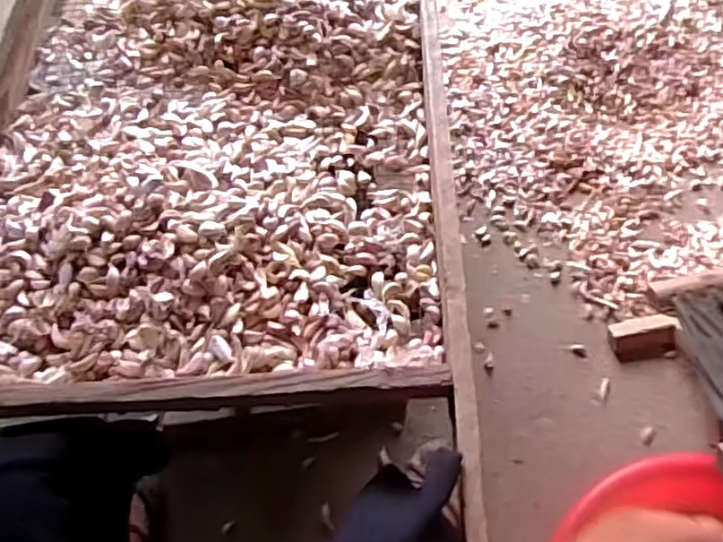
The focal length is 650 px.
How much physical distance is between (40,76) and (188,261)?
1.172ft

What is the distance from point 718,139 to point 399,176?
67.7 cm

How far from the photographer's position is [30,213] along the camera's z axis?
651mm

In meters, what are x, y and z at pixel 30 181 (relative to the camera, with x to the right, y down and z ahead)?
(-0.353, -0.098, 0.686)

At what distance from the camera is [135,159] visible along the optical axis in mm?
662

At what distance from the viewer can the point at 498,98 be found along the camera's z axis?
1103 mm

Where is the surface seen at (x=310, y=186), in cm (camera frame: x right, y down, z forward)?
(-5.4, -9.0, 67.2)

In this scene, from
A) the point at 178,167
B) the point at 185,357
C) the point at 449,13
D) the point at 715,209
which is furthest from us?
the point at 449,13

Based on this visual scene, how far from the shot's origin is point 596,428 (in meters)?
0.894

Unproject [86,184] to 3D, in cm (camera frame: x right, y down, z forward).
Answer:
(-28.2, -9.0, 66.0)

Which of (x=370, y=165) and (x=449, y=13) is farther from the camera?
(x=449, y=13)

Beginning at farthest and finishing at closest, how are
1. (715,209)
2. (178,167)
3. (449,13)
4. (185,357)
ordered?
(449,13)
(715,209)
(178,167)
(185,357)

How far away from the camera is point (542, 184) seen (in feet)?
3.394

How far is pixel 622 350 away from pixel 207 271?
0.597 meters

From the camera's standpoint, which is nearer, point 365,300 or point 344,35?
point 365,300

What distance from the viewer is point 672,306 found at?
781mm

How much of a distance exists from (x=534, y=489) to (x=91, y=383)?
0.576m

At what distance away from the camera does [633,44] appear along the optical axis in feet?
3.596

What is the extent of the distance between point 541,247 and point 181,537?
636mm

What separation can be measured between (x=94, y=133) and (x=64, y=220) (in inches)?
5.21

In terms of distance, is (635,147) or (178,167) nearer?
(178,167)

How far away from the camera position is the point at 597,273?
0.976 metres

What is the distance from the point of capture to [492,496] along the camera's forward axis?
0.870 meters
